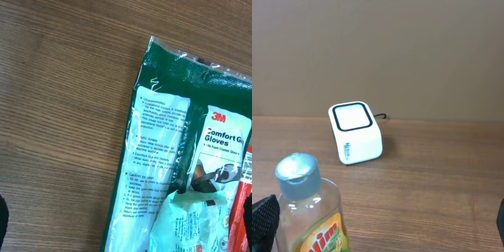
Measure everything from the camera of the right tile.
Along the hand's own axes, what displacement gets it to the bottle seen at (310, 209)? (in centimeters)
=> 6.2 to the left; 6.3 down; 6.3 forward
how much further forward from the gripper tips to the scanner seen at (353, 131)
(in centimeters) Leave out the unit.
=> 33.1
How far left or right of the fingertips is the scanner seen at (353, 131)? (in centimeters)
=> 7.0 to the left
